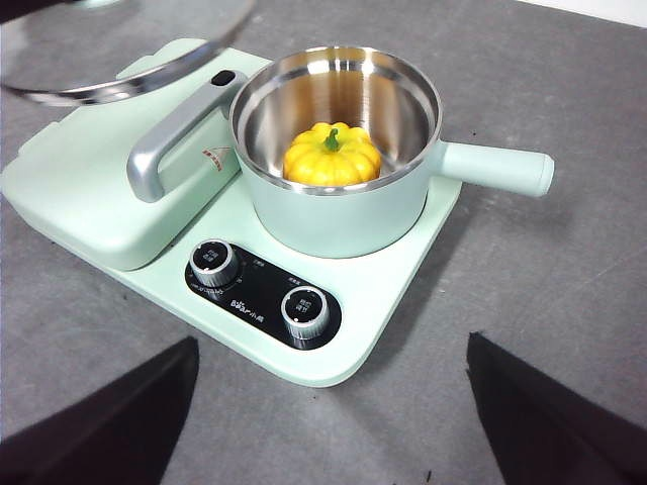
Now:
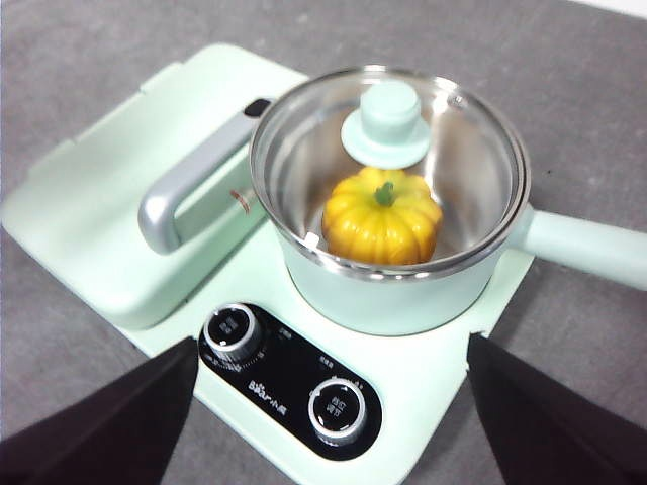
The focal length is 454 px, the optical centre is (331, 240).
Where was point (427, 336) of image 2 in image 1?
[375, 256]
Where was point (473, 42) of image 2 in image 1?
[408, 33]
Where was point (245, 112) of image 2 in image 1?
[212, 82]
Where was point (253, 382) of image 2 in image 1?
[234, 301]
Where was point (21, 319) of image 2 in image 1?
[18, 284]
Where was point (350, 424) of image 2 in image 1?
[315, 317]
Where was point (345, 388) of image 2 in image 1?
[309, 291]
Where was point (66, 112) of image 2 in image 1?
[42, 108]
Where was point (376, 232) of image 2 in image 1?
[327, 171]
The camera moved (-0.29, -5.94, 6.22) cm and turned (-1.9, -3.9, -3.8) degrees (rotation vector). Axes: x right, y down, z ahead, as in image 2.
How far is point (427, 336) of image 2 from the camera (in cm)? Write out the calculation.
Match in image 1: (375, 256)
Lens distortion: small
With the camera's turn undone = (375, 256) rotated by (1.9, 3.9, 3.8) degrees = (406, 245)
Disparity in y = 245 − 336 = -91 px
Pixels from centre = 245 − 240 = 5 px
Depth = (focal length × move down − pixels from centre × move ahead) / disparity = (454 × (-5.94) − 5 × 6.22) / (-91) = (-2696.76 − 31.1) / (-91) = -2727.86 / (-91) = 30.0 cm
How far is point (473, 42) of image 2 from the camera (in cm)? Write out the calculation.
Match in image 1: (408, 33)
Lens distortion: small
With the camera's turn undone = (408, 33) rotated by (1.9, 3.9, 3.8) degrees = (456, 18)
Disparity in y = 18 − 42 = -24 px
Pixels from centre = 18 − 240 = -222 px
Depth = (focal length × move down − pixels from centre × move ahead) / disparity = (454 × (-5.94) − (-222) × 6.22) / (-24) = (-2696.76 − (-1380.84)) / (-24) = -1315.92 / (-24) = 54.8 cm
